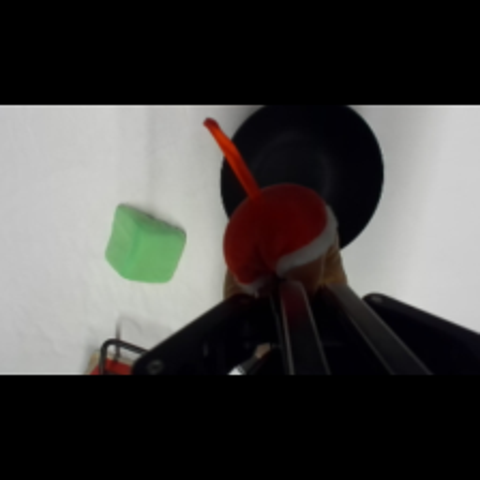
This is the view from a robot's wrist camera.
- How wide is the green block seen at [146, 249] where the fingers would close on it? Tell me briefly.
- The width of the green block seen at [146, 249] is 91 millimeters.
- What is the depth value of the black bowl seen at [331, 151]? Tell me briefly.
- Along the camera's viewing axis, the black bowl seen at [331, 151] is 325 millimeters out.
